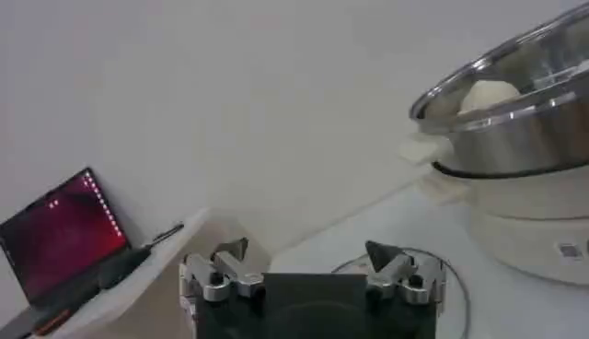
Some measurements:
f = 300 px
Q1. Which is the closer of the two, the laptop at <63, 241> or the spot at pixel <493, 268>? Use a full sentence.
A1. Out of the laptop at <63, 241> and the spot at pixel <493, 268>, closest to the camera is the spot at pixel <493, 268>.

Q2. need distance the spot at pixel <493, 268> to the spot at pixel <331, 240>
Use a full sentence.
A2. In the real scene, the spot at pixel <493, 268> and the spot at pixel <331, 240> are separated by 0.360 meters, point to point.

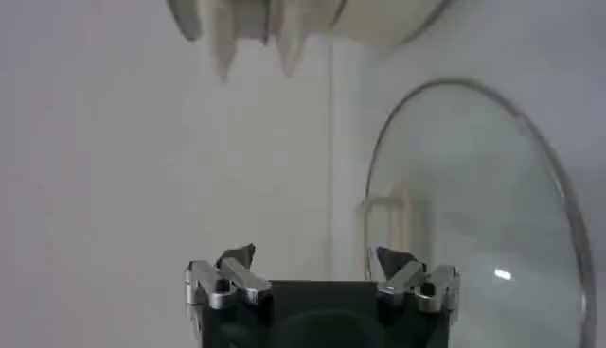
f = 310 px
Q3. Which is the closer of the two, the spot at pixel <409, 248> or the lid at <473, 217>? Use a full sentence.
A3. Out of the spot at pixel <409, 248> and the lid at <473, 217>, closest to the camera is the lid at <473, 217>.

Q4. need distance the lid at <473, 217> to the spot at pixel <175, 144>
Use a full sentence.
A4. In the real scene, the lid at <473, 217> and the spot at pixel <175, 144> are separated by 0.490 meters, point to point.

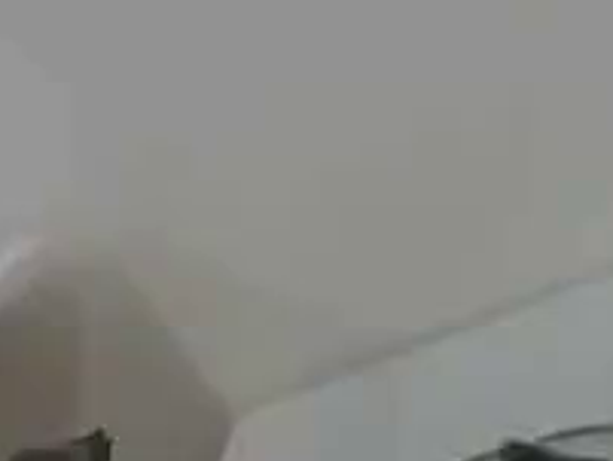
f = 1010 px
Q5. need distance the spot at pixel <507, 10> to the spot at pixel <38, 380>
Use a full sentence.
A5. In the real scene, the spot at pixel <507, 10> and the spot at pixel <38, 380> are separated by 0.487 meters, point to point.

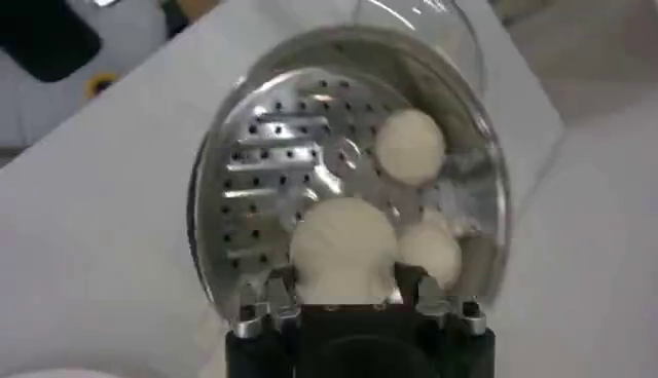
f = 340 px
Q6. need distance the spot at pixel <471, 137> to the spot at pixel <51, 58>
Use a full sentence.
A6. In the real scene, the spot at pixel <471, 137> and the spot at pixel <51, 58> are separated by 0.890 meters, point to point.

